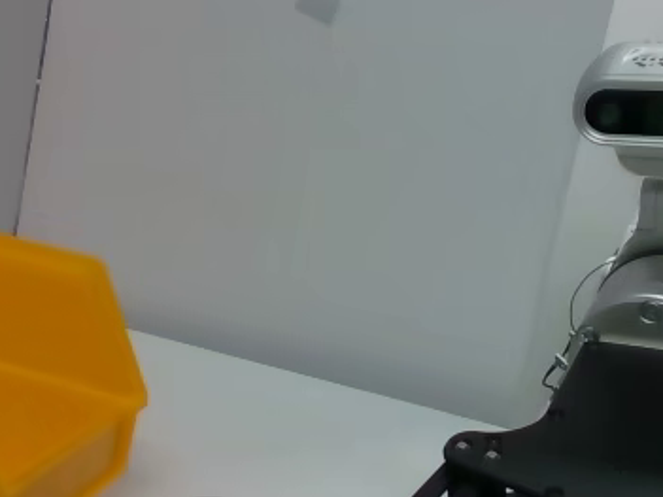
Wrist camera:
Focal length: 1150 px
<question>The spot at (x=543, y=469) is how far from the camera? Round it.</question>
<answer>around 36 cm</answer>
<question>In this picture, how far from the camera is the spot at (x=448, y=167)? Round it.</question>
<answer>around 82 cm</answer>
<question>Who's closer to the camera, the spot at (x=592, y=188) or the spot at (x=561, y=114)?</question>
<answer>the spot at (x=561, y=114)</answer>
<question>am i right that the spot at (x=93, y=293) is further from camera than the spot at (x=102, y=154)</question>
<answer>no</answer>
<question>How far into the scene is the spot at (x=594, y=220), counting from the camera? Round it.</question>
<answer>around 236 cm</answer>
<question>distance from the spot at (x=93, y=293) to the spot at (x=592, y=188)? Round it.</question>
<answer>around 193 cm</answer>
